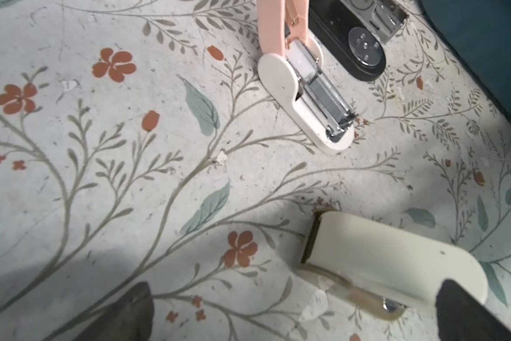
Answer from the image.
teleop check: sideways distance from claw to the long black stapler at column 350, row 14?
Probably 1.6 in right.
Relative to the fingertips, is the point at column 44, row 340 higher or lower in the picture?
In the picture, the point at column 44, row 340 appears lower than the fingertips.
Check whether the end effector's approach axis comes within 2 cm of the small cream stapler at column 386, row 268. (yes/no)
no
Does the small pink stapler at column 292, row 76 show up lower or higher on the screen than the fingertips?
In the photo, the small pink stapler at column 292, row 76 appears higher than the fingertips.
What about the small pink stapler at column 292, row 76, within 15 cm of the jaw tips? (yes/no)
yes
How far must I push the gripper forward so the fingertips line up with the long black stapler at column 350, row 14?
I'd say 5.8 in.
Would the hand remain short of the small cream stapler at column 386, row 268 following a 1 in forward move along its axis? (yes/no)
no
